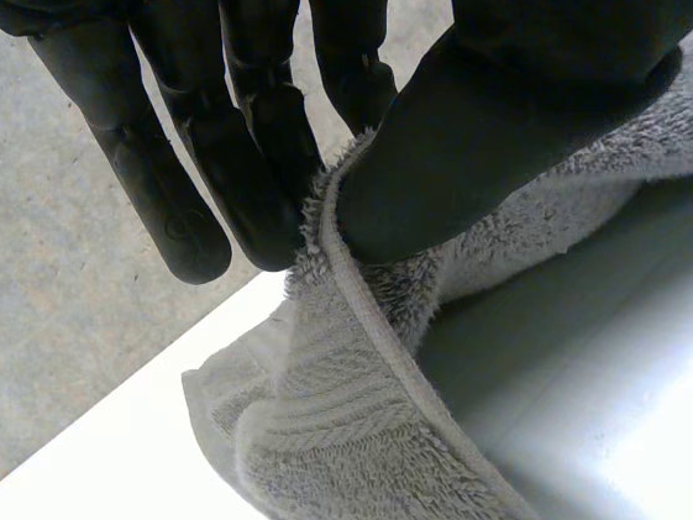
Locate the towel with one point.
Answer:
[352,471]

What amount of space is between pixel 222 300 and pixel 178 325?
0.225 ft

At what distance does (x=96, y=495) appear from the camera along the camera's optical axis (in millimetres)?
387

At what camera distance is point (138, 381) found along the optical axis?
1.935ft

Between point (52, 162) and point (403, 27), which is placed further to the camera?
point (403, 27)

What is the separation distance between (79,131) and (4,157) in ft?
0.29

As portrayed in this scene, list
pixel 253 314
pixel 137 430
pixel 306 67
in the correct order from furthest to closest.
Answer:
pixel 306 67, pixel 253 314, pixel 137 430

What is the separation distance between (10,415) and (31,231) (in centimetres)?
23.0

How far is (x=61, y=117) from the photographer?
1.916 ft

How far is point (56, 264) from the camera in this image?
58.9 cm

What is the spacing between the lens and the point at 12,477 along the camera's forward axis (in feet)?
1.83

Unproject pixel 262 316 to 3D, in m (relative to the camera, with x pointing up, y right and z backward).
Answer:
(-0.063, -0.093, -0.529)

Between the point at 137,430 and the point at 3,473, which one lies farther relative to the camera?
the point at 3,473

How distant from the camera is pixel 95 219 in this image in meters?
0.61

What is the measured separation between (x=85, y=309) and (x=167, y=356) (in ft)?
0.39

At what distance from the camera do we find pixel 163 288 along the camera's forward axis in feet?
2.11

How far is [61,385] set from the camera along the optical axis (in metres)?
0.60

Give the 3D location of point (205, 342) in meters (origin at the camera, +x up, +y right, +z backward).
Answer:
(-0.099, -0.169, -0.571)
